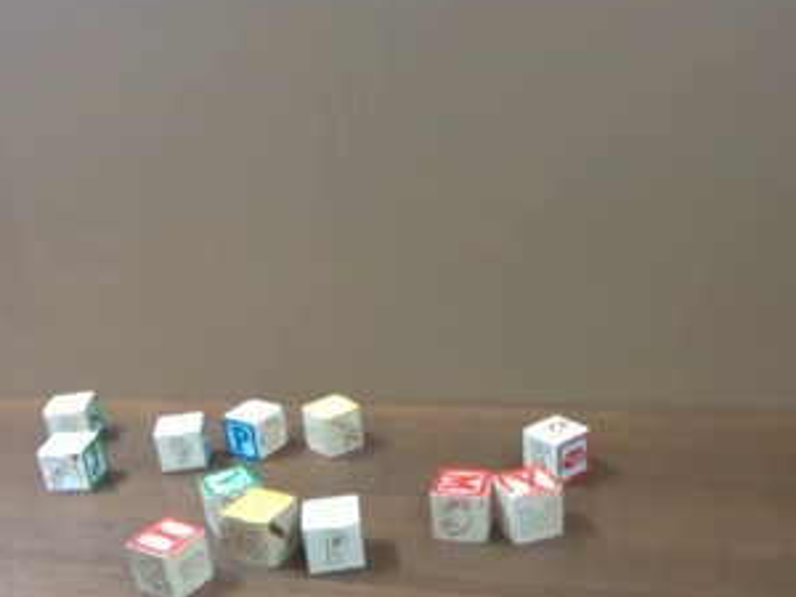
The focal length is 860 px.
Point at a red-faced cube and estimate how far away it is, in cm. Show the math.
Pixel: (168, 545)
Edges: (134, 568), (209, 550)
Apparent size = √((209 - 134)² + (568 - 550)²) = 77 px
True size ≈ 3.9 cm
Depth = focal length × true size / apparent size = 860 × 3.9 / 77 = 43.6 cm
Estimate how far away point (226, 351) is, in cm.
67.9
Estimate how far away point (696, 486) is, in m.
0.51
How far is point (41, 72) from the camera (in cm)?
61.0
